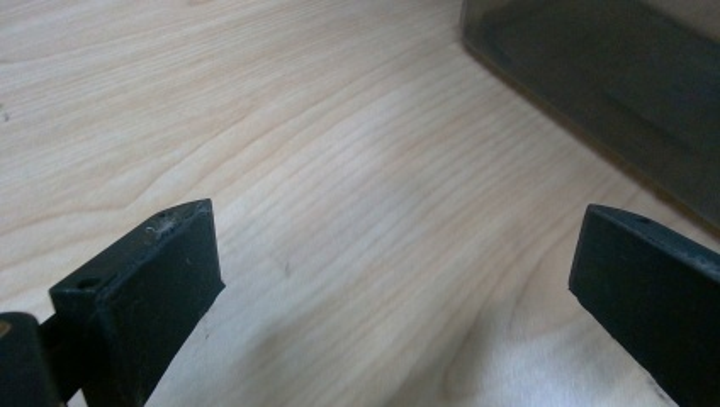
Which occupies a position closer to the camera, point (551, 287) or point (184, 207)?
point (184, 207)

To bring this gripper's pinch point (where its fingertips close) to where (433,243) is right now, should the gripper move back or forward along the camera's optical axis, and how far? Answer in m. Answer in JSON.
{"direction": "forward", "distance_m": 0.019}

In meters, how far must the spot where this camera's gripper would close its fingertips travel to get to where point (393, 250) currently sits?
0.020

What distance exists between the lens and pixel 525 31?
19.9 cm

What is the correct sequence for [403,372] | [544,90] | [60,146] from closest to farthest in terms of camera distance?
[403,372]
[60,146]
[544,90]

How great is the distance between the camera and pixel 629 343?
0.238 feet

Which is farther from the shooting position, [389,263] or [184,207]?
[389,263]

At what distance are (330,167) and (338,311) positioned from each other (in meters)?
0.058

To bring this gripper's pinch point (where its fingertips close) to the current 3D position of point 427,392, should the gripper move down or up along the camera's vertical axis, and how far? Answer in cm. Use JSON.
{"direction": "down", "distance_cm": 4.8}

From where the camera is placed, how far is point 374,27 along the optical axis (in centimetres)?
19.6

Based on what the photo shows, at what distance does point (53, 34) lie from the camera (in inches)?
7.26

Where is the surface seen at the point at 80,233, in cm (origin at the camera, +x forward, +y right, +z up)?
(13.0, -9.9, -1.0)

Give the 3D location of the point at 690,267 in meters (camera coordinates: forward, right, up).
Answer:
(0.061, 0.055, -0.011)

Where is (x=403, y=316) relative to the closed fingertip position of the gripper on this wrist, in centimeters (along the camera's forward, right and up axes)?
(0.6, 0.4, -2.9)

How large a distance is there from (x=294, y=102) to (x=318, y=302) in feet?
0.301

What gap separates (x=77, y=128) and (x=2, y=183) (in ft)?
0.109

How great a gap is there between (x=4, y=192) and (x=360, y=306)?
0.140 meters

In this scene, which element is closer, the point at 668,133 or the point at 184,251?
the point at 184,251

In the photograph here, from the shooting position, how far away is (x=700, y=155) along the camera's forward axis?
0.158 metres

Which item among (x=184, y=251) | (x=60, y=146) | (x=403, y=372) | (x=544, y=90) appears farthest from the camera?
(x=544, y=90)

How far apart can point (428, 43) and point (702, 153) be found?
0.435 ft

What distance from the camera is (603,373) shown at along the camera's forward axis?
0.112 metres

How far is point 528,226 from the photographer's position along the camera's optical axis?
0.138 m

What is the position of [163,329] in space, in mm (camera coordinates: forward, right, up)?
(67, -36, -23)

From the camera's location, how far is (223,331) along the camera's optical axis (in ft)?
0.376

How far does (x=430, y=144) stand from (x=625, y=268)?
0.095 m

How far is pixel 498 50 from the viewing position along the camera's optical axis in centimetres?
19.0
